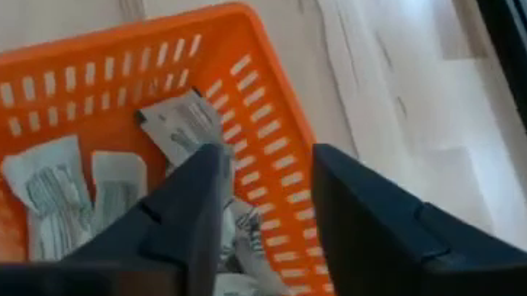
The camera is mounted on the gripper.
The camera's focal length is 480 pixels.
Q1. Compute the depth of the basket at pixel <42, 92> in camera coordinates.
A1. Around 16.4 centimetres

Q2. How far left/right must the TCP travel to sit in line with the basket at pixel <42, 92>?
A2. 7.6 centimetres to the left

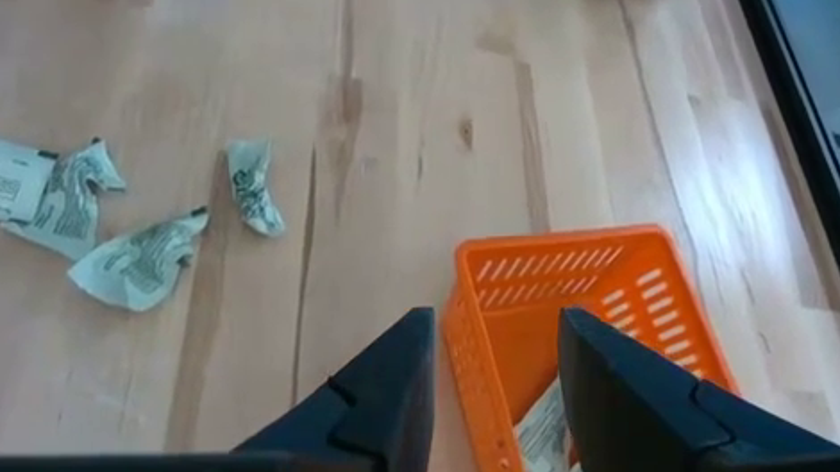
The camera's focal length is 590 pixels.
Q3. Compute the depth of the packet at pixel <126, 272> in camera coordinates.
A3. Around 22.6 centimetres

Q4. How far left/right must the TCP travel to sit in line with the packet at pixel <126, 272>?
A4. 13.8 centimetres to the left

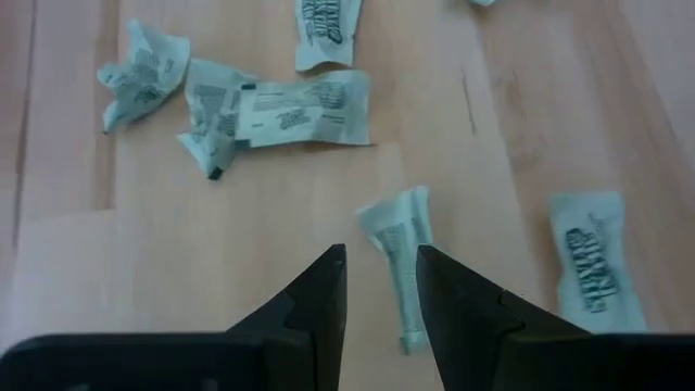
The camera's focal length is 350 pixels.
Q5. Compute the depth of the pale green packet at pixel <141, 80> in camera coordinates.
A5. Around 16.2 centimetres

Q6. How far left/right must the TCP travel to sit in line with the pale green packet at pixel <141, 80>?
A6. 10.8 centimetres to the left

